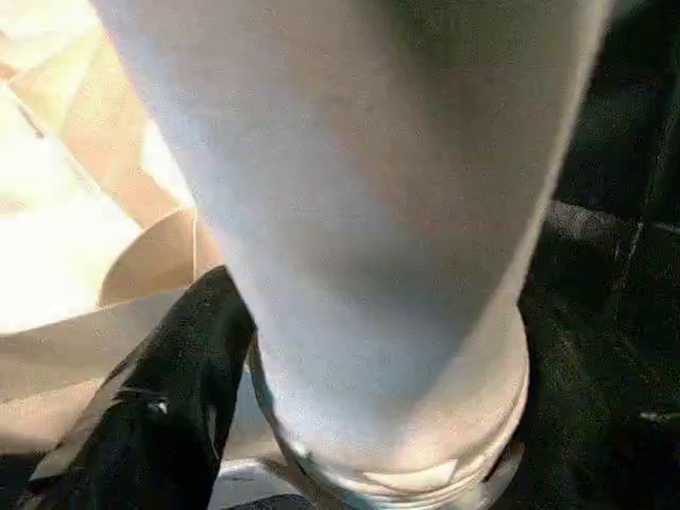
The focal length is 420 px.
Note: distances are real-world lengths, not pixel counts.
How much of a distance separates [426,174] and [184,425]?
0.051 m

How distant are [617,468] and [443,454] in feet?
0.088

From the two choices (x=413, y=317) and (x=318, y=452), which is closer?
(x=413, y=317)

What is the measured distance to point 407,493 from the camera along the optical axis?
78mm

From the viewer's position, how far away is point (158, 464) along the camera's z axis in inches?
2.44

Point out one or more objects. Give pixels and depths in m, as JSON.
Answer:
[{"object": "upright leg", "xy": [361, 213], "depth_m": 0.048}]

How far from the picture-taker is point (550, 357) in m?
0.073

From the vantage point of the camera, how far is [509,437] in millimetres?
74

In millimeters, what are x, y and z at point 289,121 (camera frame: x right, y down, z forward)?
(-5, -14, 42)

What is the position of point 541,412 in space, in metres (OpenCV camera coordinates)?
(0.034, 0.026, 0.071)

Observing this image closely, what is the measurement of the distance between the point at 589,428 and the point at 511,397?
0.013 metres

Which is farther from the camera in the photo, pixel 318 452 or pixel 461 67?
pixel 318 452

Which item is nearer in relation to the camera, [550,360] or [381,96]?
[381,96]

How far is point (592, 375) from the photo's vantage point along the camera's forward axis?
67 mm

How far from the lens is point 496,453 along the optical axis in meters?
0.075

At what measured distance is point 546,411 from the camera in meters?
0.070

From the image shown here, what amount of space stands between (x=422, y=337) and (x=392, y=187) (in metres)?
0.025

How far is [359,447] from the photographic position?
0.077m
